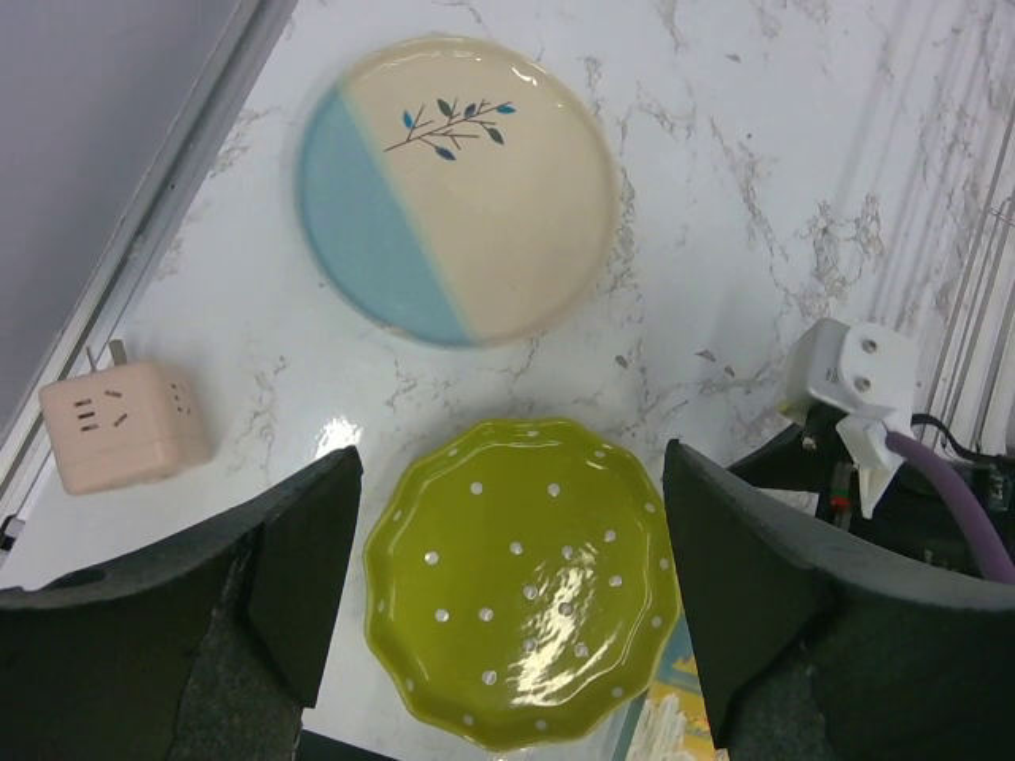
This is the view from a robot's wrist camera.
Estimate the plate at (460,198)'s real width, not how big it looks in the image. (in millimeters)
211 millimeters or so.
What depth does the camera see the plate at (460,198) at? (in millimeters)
It's about 405 millimeters away.
